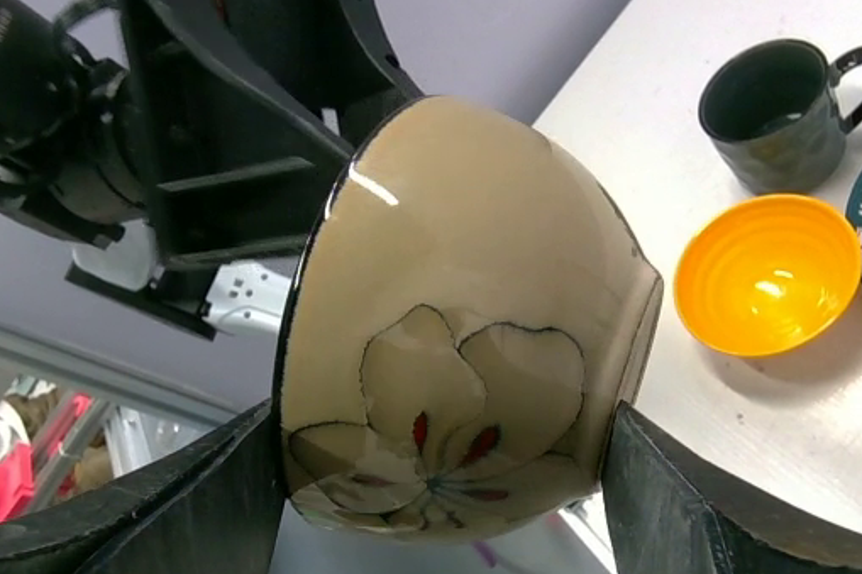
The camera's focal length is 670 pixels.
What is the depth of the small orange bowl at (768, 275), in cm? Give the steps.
Real size ≈ 11.4 cm
Edge pixels: (725, 211), (811, 340)
Apparent size = √((811 − 725)² + (340 − 211)²) = 155 px
Distance = focal length × real size / apparent size = 670 × 11.4 / 155 = 49.3 cm
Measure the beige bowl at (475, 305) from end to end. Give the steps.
Real size ≈ 9.0 cm
Edge pixels: (397, 538), (533, 131)
Apparent size = √((533 − 397)² + (538 − 131)²) = 429 px
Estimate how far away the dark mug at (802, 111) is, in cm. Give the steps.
Real size ≈ 10.4 cm
Edge pixels: (728, 62), (845, 139)
Apparent size = √((845 − 728)² + (139 − 62)²) = 140 px
Distance = focal length × real size / apparent size = 670 × 10.4 / 140 = 49.8 cm
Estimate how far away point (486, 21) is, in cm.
70.6
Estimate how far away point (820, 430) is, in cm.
44.7
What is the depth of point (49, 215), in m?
0.277
